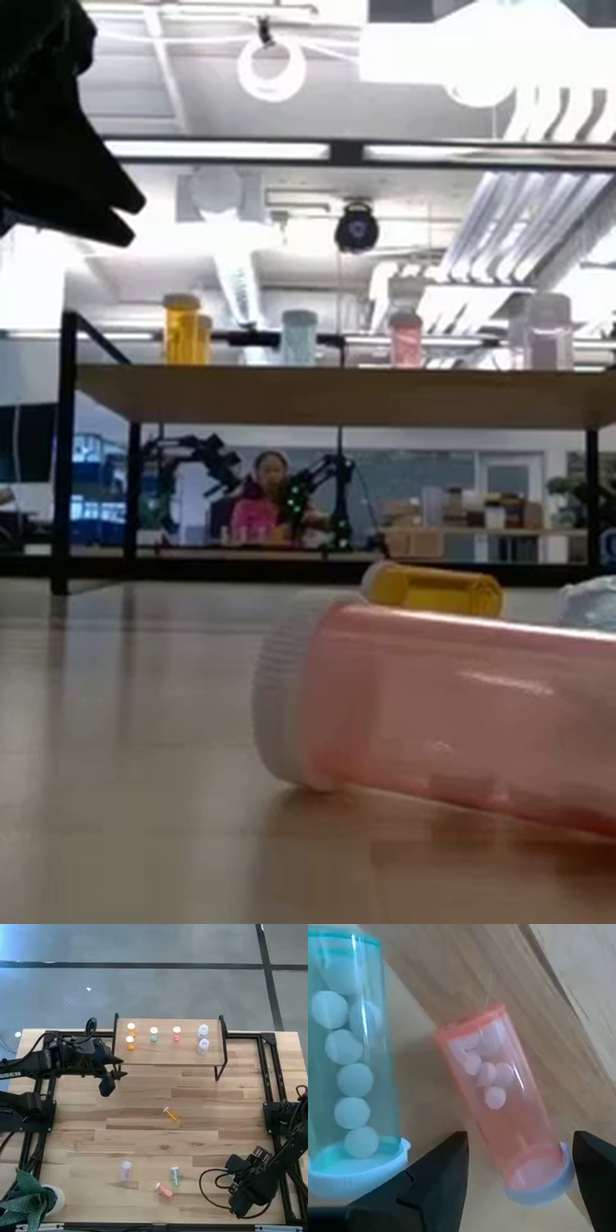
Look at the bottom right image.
Which way, and how far, should the hand shift sideways to be centered on the pink bottle at (x=504, y=1105)? In inches, please. 0.3 in left
In this picture, the green bottle at (x=341, y=1083) is left of the gripper or right? left
Vertical offset of the green bottle at (x=341, y=1083) w.r.t. gripper axis, gripper frame. In inches, please. 1.1 in up
How far does the pink bottle at (x=504, y=1105) lie from the point of view of this shot? In inches, please. 3.9 in
